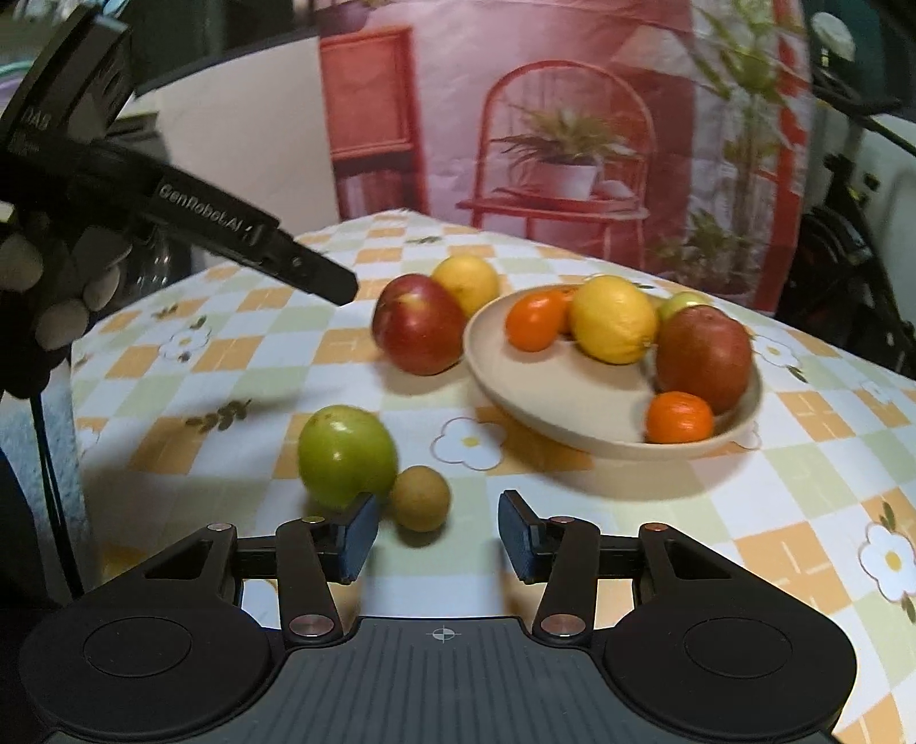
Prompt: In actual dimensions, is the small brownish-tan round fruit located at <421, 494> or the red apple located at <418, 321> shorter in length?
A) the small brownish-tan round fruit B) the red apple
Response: A)

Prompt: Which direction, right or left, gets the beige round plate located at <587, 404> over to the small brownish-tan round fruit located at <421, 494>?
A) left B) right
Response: A)

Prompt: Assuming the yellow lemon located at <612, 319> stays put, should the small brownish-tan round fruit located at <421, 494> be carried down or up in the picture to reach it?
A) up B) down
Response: A)

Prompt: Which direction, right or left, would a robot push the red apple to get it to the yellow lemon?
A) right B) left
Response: A)

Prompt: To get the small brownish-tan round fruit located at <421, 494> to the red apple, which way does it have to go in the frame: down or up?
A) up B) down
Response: A)

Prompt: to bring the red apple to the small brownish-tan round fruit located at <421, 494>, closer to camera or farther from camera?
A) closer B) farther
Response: A)

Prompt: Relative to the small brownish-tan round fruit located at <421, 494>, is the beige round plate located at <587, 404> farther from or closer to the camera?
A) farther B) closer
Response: A)

